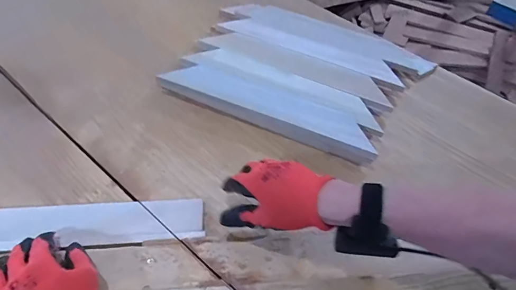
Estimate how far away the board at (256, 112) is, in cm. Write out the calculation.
Opposite edges: (159, 74), (376, 155)
Physical size: about 39.8 cm
Size in pixels = sqrt((376 - 159)^2 + (155 - 74)^2) = 232 px
Focal length: about 330 px
Depth = focal length * physical size / size in pixels = 330 * 39.8 / 232 = 56.6 cm
